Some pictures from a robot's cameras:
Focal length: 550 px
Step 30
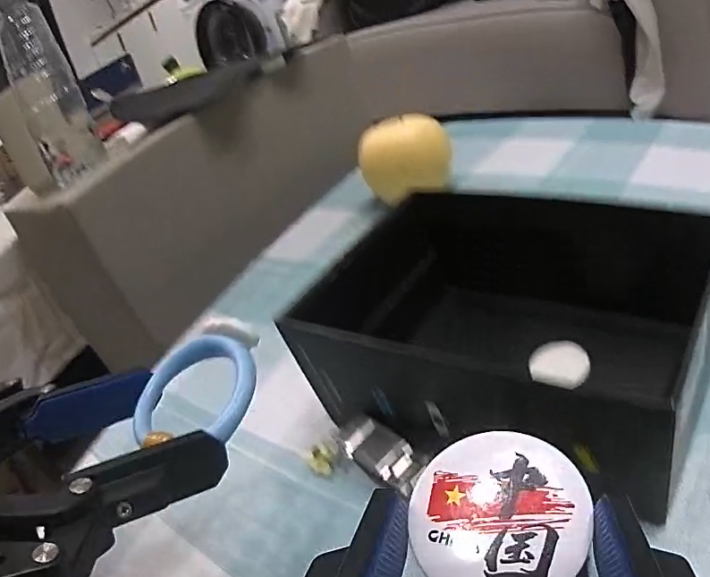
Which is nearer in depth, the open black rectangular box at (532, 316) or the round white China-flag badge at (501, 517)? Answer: the round white China-flag badge
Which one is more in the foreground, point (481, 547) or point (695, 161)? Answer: point (481, 547)
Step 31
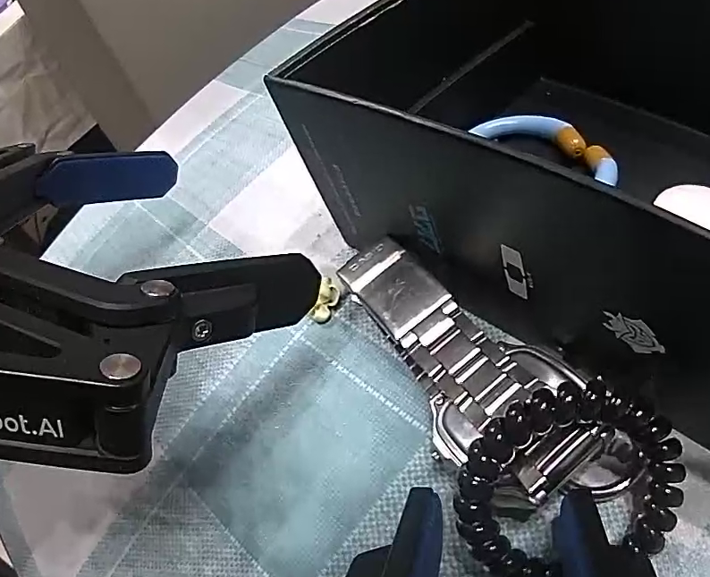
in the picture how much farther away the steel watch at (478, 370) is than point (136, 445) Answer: 4.3 cm
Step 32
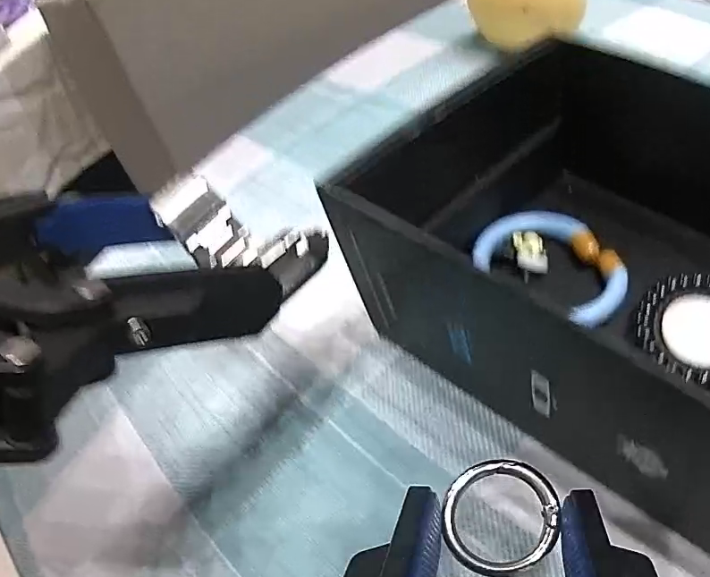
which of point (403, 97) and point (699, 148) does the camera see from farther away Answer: point (403, 97)
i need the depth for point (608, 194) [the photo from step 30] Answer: 37.5 cm
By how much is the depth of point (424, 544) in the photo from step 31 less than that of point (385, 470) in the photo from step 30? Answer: 12.8 cm
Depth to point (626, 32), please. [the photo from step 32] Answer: 32.3 cm
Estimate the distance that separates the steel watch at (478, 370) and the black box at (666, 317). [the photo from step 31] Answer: 5.0 cm
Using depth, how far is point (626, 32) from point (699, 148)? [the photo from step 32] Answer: 21.3 cm
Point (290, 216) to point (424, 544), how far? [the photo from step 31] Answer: 15.0 cm
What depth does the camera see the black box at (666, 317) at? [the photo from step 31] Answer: 9.2 cm
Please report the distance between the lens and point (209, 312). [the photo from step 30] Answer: 43.8 cm
